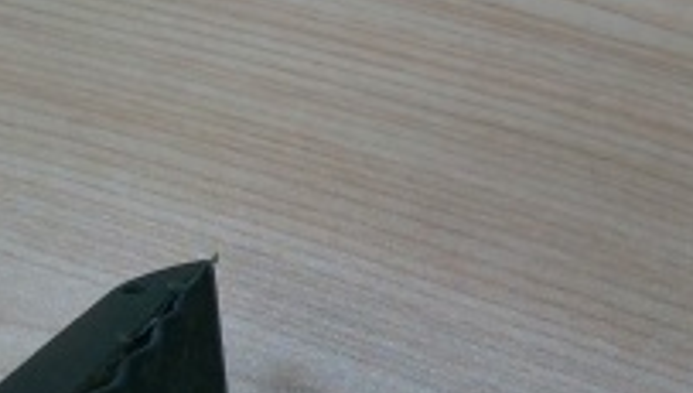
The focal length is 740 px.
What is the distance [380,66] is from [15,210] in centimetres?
6.7

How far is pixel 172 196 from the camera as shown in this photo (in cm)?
13.1

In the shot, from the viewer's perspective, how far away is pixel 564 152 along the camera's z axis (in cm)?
12.2

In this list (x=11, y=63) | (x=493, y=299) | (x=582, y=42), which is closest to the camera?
(x=493, y=299)

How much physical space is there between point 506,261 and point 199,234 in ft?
0.16

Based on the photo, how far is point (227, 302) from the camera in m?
0.12

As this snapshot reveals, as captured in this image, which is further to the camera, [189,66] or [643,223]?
[189,66]

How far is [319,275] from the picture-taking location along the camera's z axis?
0.12m

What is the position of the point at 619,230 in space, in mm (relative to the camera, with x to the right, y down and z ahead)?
(43, 5, 111)

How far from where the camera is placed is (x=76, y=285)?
0.12 m

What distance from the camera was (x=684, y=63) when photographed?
0.13 meters

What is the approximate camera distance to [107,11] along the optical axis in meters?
0.16

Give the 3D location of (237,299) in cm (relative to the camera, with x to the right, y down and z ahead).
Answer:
(-1.6, 1.6, 11.8)

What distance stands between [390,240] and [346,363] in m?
0.02

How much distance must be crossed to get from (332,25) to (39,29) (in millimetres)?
59

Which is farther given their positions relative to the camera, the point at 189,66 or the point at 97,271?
the point at 189,66

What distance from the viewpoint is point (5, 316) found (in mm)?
124

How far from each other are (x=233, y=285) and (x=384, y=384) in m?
0.03

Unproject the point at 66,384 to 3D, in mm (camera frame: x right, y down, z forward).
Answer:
(-23, 16, 66)

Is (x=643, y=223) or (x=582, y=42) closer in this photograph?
(x=643, y=223)

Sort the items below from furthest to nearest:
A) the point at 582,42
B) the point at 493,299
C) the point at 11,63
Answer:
the point at 11,63 > the point at 582,42 > the point at 493,299

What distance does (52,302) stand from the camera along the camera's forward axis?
0.406 feet
